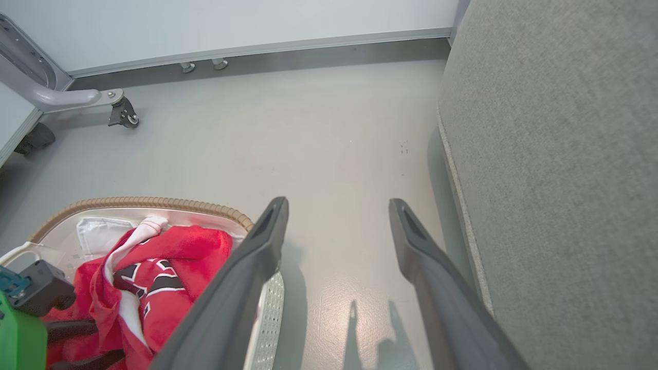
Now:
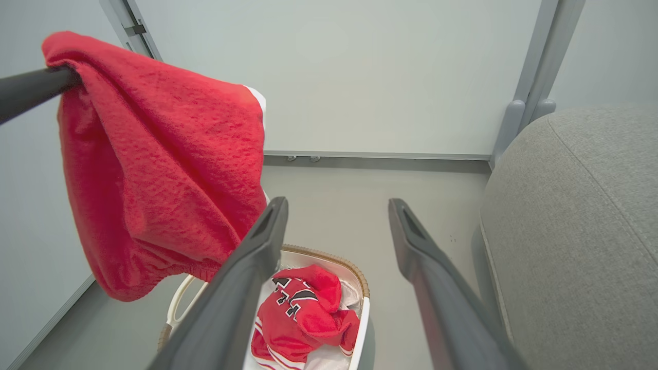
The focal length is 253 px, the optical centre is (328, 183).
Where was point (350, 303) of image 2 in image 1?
hidden
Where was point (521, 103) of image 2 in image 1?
out of view
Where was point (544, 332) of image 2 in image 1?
[558, 309]
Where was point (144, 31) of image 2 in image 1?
out of view
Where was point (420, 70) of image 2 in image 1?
out of view
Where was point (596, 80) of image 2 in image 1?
out of view
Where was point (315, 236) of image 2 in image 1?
[224, 171]
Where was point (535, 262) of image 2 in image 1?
[546, 178]
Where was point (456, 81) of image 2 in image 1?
out of view
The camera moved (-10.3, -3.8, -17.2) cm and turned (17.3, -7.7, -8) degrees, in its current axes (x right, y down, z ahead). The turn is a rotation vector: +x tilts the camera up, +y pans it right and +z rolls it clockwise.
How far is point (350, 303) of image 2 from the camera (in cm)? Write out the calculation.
Same point in image 1: hidden, so can't triangulate
Depth by eye ≈ 41.0 cm
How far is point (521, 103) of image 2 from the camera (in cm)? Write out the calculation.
Same point in image 1: out of view, so can't triangulate
Depth by eye ≈ 57.8 cm
